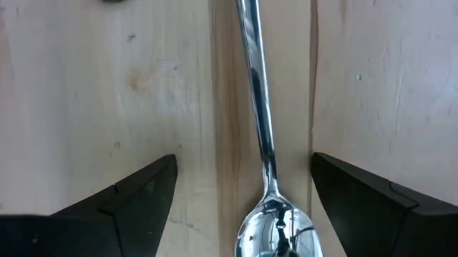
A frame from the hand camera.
The distance separating the silver spoon seen at 266,171 from the fingertips is 1 centimetre.
